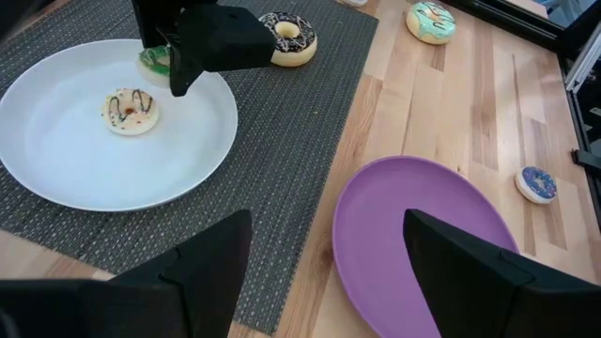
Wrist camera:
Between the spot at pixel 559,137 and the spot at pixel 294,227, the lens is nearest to the spot at pixel 294,227.
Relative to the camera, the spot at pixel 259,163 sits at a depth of 31 cm.
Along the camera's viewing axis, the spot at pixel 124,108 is 28 cm out.
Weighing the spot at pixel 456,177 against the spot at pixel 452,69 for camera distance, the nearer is the spot at pixel 456,177.
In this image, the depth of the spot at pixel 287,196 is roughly 30 cm.
